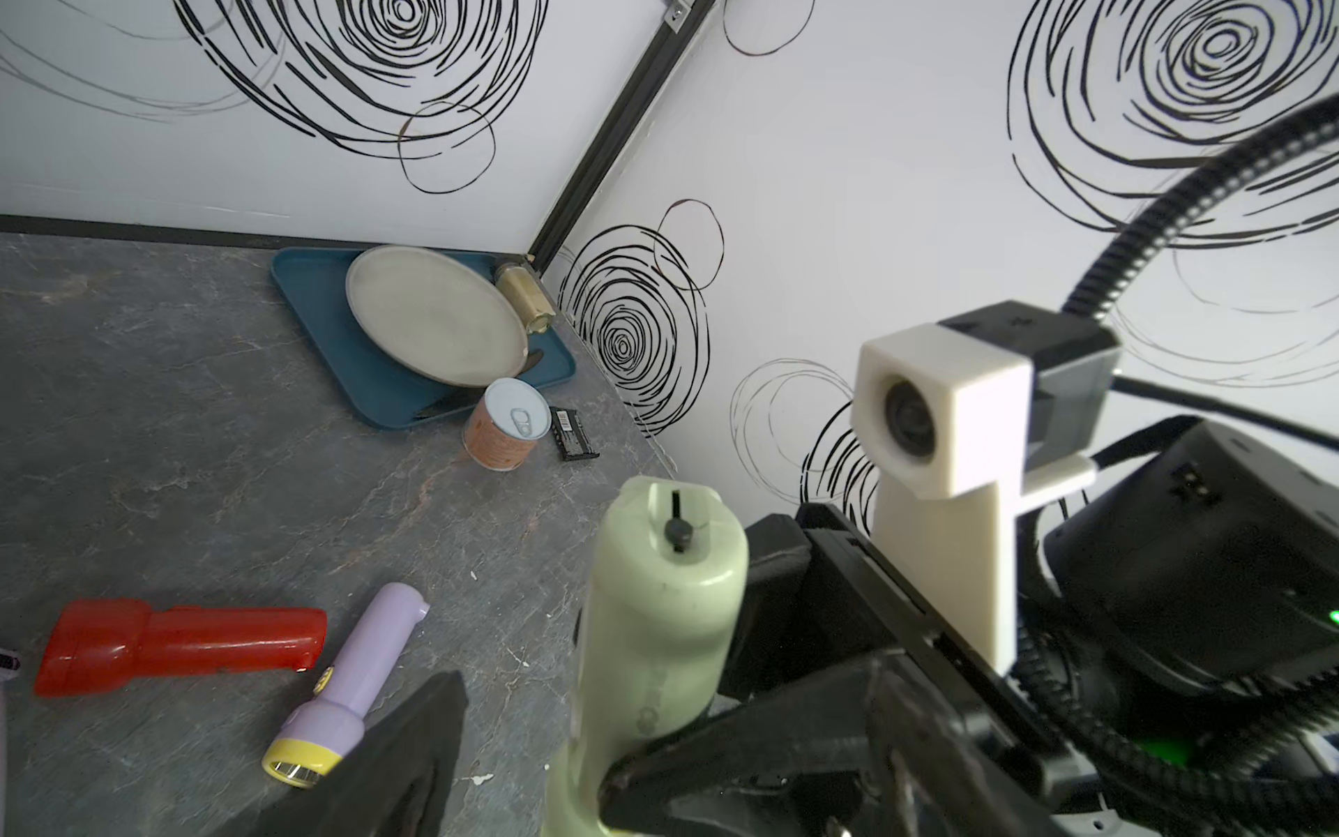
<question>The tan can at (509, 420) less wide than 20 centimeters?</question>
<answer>Yes.</answer>
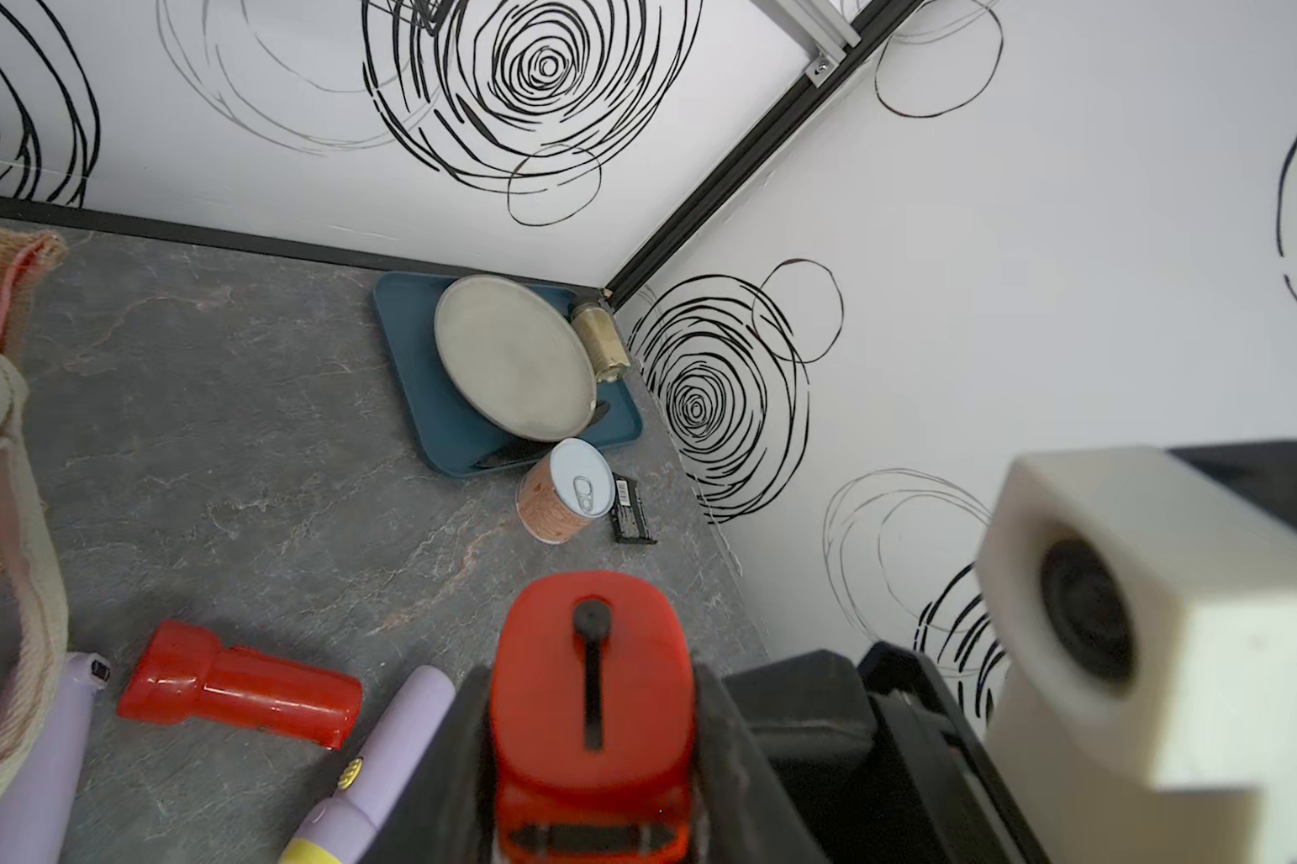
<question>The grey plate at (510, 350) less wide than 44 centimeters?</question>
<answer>Yes.</answer>
